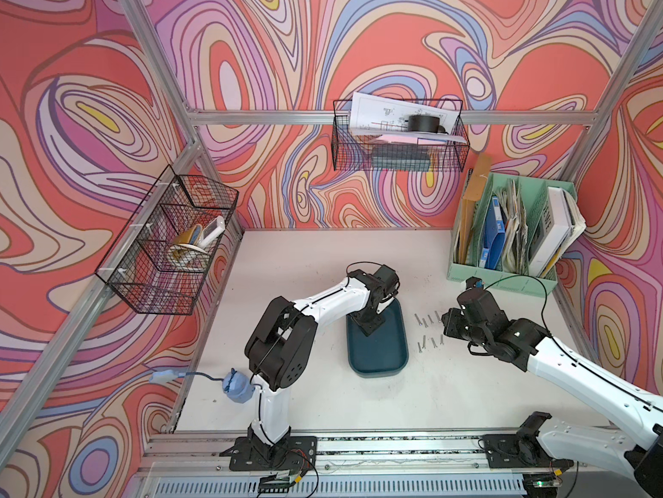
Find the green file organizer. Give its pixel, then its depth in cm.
(492, 245), 95.6 cm
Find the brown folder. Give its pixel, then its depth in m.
(478, 175), 0.894 m
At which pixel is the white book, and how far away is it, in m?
(558, 223), 0.873 m
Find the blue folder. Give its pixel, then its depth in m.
(496, 231), 0.919 m
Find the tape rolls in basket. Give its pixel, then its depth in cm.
(194, 238), 76.4 cm
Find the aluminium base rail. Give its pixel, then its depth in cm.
(434, 467), 74.0 cm
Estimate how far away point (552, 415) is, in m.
0.661
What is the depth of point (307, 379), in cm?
86.2
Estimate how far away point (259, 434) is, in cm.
62.8
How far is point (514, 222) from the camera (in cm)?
92.0
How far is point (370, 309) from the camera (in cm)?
74.6
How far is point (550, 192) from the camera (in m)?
0.961
